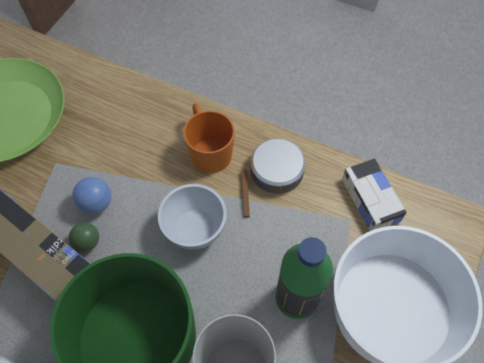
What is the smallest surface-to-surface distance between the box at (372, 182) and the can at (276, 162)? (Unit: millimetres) 61 millimeters
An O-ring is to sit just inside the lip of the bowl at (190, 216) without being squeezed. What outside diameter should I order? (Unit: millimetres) 88 millimeters
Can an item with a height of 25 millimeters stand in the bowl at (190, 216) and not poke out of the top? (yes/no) Yes
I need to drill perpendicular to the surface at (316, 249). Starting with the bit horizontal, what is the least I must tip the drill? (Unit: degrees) 90 deg
